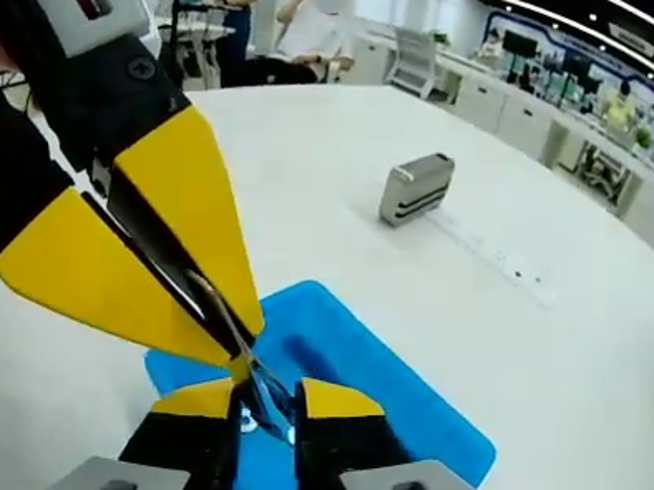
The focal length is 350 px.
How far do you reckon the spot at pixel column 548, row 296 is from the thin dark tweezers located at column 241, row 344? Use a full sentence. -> The straight-line distance between the spot at pixel column 548, row 296 and the thin dark tweezers located at column 241, row 344 is 42.2 centimetres.
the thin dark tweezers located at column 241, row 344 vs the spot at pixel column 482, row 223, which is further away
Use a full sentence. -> Looking at the thin dark tweezers located at column 241, row 344 and the spot at pixel column 482, row 223, the one further back is the spot at pixel column 482, row 223.
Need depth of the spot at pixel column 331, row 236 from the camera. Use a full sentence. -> The spot at pixel column 331, row 236 sits 37.2 centimetres from the camera.
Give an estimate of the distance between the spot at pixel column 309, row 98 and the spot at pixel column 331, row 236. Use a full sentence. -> The spot at pixel column 331, row 236 lies at a distance from the spot at pixel column 309, row 98 of about 51.4 centimetres.
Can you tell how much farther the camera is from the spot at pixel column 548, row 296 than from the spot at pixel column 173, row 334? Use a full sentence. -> Relative to the spot at pixel column 173, row 334, the spot at pixel column 548, row 296 is further back by 30.9 centimetres.
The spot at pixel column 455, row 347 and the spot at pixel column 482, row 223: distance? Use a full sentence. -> Taking depth into account, the spot at pixel column 455, row 347 and the spot at pixel column 482, row 223 are 24.2 centimetres apart.
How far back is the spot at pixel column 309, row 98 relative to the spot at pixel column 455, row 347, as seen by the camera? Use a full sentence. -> The range offset of the spot at pixel column 309, row 98 beyond the spot at pixel column 455, row 347 is 47.6 centimetres.
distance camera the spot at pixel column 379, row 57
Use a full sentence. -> From the viewpoint of this photo, the spot at pixel column 379, row 57 is 249.8 centimetres away.
